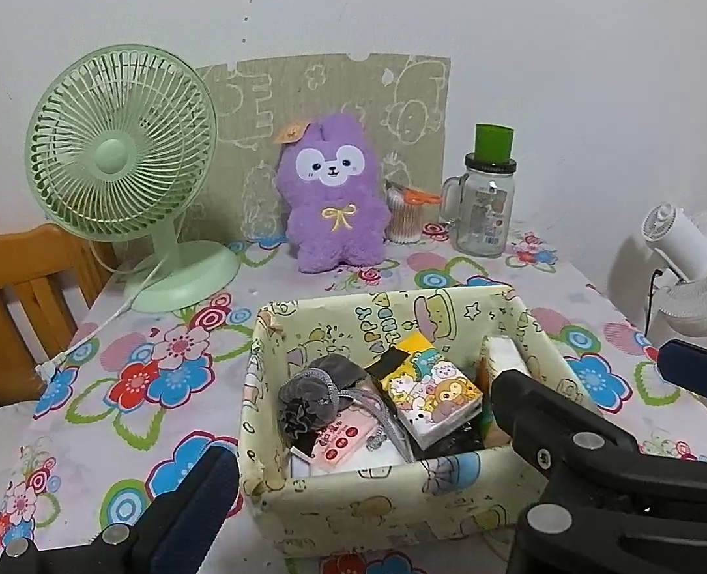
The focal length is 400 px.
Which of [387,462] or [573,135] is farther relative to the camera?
[573,135]

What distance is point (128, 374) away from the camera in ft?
1.215

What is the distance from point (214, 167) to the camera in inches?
22.50

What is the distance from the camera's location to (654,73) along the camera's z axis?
1.801 feet

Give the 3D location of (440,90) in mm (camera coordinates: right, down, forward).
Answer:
(126, -309, 559)

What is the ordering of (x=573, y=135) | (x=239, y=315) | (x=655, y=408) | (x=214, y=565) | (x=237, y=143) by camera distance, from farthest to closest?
(x=573, y=135) > (x=237, y=143) > (x=239, y=315) > (x=655, y=408) > (x=214, y=565)

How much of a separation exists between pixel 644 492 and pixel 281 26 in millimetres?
616

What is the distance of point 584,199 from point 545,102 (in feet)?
0.715

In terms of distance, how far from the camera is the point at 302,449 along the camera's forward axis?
0.260 m

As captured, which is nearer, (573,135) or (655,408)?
(655,408)

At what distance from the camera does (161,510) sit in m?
0.075

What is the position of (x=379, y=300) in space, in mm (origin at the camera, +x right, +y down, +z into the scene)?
(19, 10, 293)

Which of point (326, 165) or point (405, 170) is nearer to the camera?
point (326, 165)

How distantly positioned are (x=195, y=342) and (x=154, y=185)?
17.3 centimetres

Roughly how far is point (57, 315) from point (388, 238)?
61.1 centimetres

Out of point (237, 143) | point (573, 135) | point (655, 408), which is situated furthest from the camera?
point (573, 135)

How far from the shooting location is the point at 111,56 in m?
0.287

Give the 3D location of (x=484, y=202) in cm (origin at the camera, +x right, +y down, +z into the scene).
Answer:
(17.4, -11.8, 51.5)

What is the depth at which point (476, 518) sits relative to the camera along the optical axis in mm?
199

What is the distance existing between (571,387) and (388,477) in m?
0.125

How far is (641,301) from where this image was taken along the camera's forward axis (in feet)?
2.787

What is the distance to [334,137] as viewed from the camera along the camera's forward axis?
1.750ft

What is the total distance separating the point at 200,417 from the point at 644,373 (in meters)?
0.446
